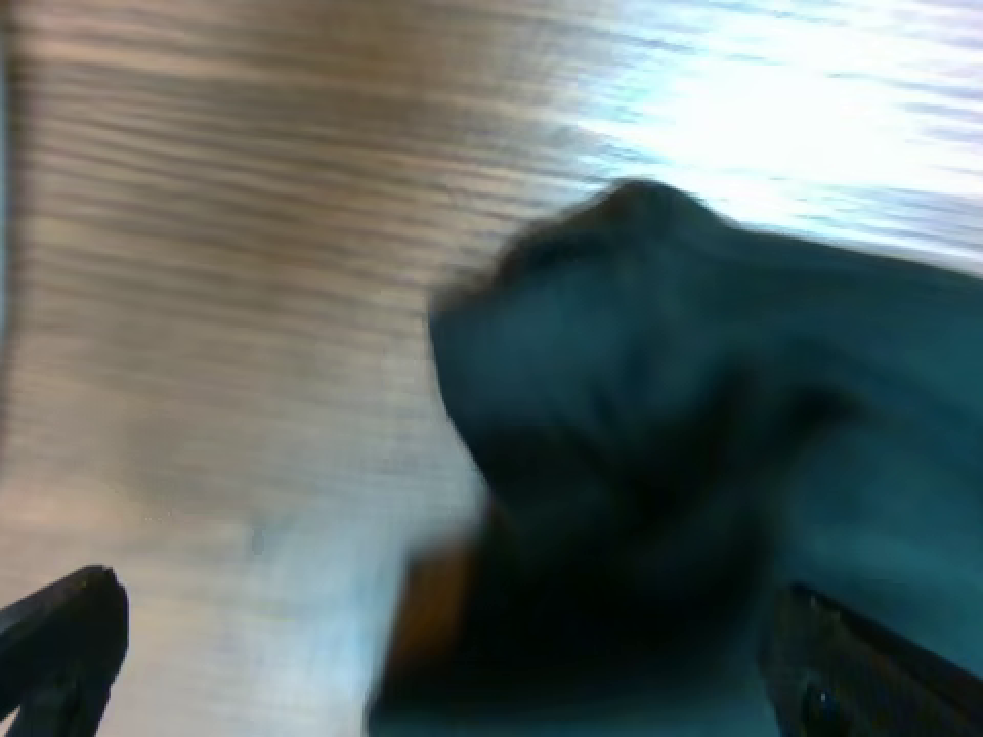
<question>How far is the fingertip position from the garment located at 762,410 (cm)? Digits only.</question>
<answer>7.3</answer>
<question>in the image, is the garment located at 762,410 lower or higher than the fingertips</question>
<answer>higher</answer>
